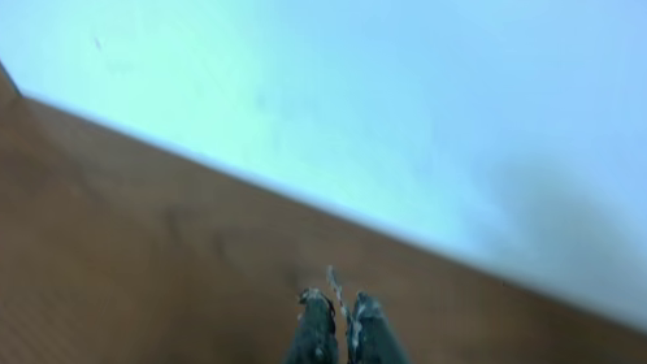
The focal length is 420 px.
- Depth to the spot at pixel <382, 341>, please. (in centimetres) Round it. Reply in plain English.
- 7 cm, roughly.
- the depth at the spot at pixel <127, 235> in centimetres? Round it. Reply in plain English.
- Around 53 cm.
- Which of the spot at pixel <50, 193> or the spot at pixel <490, 298> is the shorter distance from the camera? Reply in plain English.
- The spot at pixel <490, 298> is closer to the camera.
- Work out whether the spot at pixel <200, 246> or the spot at pixel <337, 1> is the more distant one. Reply in plain English.
- The farther one is the spot at pixel <200, 246>.
